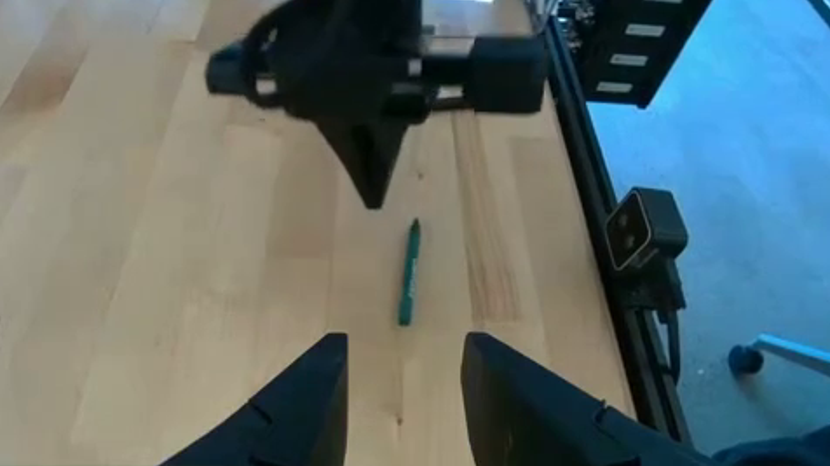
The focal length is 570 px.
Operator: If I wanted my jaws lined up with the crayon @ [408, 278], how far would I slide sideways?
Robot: Just about 2.6 centimetres to the right.
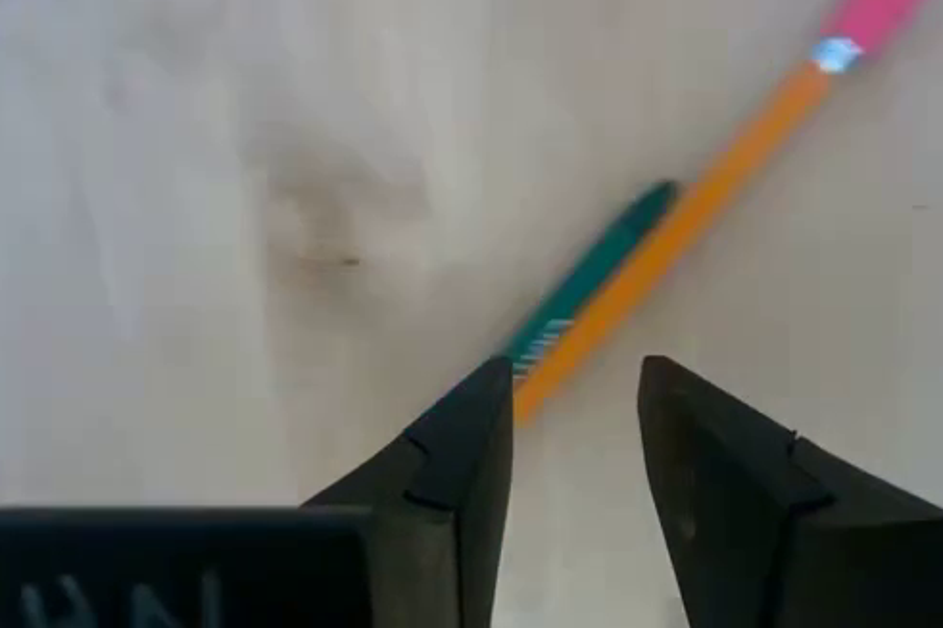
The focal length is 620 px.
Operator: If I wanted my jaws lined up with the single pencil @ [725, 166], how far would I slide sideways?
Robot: Just about 3.6 centimetres to the right.
